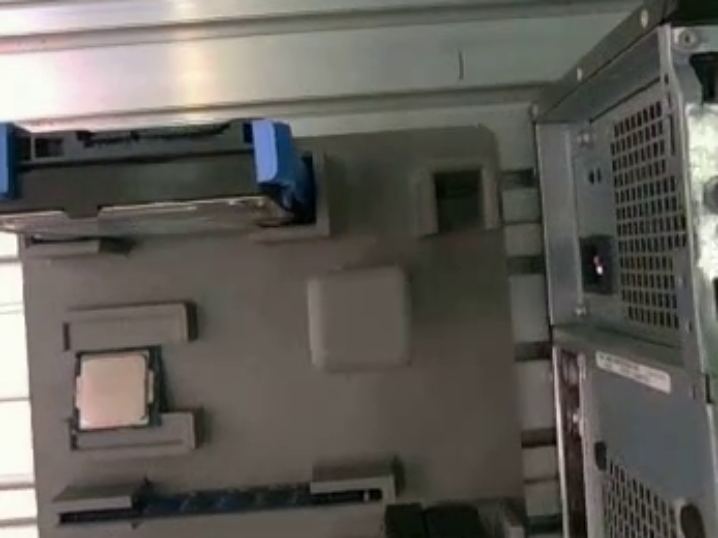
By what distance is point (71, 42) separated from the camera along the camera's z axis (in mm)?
379

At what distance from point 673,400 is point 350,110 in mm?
207

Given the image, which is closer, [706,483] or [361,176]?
[706,483]

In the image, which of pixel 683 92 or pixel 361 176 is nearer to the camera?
pixel 683 92

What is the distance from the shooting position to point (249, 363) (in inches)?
14.59

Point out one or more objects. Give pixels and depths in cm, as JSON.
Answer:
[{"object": "small square chip", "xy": [114, 392], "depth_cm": 36.1}, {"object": "disk", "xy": [90, 178], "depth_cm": 22.2}, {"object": "memory stick", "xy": [224, 503], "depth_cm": 35.8}]

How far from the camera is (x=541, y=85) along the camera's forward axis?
37.8cm

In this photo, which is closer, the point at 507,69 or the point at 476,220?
the point at 476,220

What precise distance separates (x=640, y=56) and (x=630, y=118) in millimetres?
44

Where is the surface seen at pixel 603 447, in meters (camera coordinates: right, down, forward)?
(0.089, 0.065, 0.301)

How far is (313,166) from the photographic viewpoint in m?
0.334

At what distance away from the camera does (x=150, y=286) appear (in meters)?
0.369

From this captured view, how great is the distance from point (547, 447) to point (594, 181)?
0.413ft

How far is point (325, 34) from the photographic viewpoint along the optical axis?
0.378 metres

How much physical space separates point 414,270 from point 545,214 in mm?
64

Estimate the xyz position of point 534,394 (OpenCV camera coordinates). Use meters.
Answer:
(0.081, 0.057, 0.379)

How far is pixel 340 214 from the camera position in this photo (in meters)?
0.371

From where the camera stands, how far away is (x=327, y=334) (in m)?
0.233
